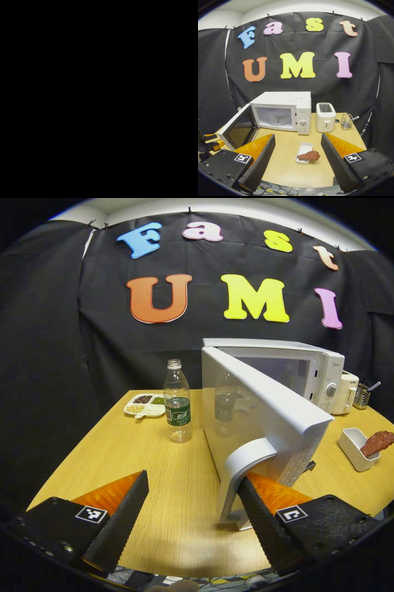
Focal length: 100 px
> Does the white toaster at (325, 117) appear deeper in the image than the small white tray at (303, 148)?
yes
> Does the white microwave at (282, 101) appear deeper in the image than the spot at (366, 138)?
no
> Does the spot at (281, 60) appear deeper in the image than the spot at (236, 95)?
no
